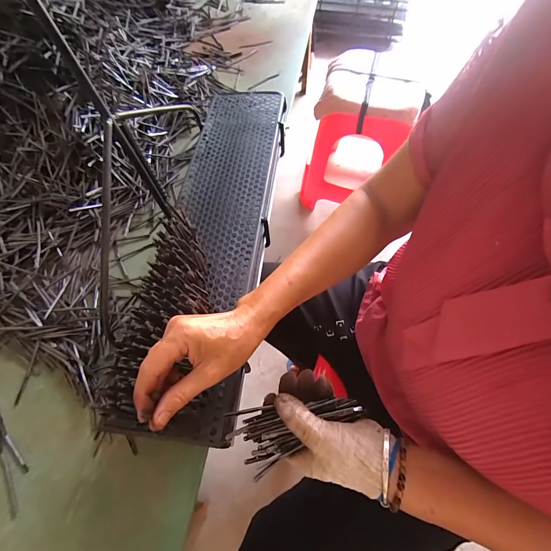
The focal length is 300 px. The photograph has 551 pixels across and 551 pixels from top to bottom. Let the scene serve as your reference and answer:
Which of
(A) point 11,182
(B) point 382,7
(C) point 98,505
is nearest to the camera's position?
(C) point 98,505

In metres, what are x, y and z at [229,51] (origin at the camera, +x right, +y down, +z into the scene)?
(-0.128, -0.621, 0.824)

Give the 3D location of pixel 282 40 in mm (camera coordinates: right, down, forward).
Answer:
(19, -674, 854)

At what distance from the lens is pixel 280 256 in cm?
125.9

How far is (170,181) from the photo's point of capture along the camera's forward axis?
1.939 ft

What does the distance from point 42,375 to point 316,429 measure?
1.334ft

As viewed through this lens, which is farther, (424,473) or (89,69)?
(89,69)

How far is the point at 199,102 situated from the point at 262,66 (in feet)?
0.720

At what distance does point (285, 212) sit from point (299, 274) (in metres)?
1.013

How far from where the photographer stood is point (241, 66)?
2.605 ft

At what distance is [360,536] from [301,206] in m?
1.134

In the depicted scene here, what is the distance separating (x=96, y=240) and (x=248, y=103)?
38.0cm

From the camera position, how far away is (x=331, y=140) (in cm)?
107.1

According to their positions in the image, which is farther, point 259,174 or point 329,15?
point 329,15

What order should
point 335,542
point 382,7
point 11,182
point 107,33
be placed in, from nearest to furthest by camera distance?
point 335,542, point 11,182, point 107,33, point 382,7

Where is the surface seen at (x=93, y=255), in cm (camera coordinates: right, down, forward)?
(-31.9, -3.5, 52.2)

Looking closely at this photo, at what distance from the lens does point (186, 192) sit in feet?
1.587

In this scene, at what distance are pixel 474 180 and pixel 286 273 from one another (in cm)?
18.1

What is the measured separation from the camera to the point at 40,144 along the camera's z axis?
1.782 ft

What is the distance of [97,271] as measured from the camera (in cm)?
50.6

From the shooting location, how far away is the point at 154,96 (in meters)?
0.664

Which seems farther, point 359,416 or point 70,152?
point 70,152

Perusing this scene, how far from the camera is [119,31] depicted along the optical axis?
66.8cm
